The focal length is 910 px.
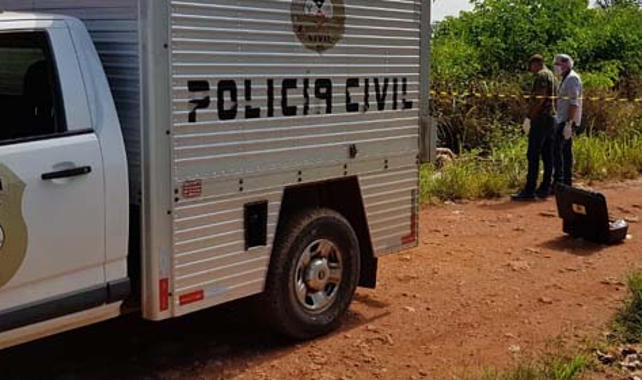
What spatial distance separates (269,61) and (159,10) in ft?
2.86

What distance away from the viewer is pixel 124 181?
4.76 m

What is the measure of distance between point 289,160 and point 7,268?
1.86m

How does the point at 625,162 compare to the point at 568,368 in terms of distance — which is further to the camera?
the point at 625,162

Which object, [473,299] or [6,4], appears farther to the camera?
[473,299]

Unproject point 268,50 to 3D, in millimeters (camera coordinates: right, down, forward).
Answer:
(-314, -832, 5446)

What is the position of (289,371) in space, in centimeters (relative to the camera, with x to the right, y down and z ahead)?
(-18, 107, 550)

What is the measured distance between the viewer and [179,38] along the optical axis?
4916mm

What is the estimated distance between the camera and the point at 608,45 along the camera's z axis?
665 inches

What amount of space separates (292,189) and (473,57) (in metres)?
10.4

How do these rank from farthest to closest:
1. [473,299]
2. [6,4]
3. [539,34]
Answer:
[539,34]
[473,299]
[6,4]

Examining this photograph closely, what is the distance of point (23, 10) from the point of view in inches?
216

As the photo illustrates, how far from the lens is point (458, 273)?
7650 millimetres

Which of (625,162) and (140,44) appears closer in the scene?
(140,44)

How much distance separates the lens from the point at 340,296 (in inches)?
241

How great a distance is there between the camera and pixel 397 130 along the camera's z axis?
21.0 ft

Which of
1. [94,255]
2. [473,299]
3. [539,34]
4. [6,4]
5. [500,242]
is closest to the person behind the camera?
[94,255]

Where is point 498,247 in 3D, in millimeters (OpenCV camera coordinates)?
(1690, 552, 8562)

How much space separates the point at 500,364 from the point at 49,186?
2.83 metres

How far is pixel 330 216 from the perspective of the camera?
5923 mm

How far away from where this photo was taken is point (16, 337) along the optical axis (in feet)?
14.7

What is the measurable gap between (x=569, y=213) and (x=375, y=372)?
3994 millimetres

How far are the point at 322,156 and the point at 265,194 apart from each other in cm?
52
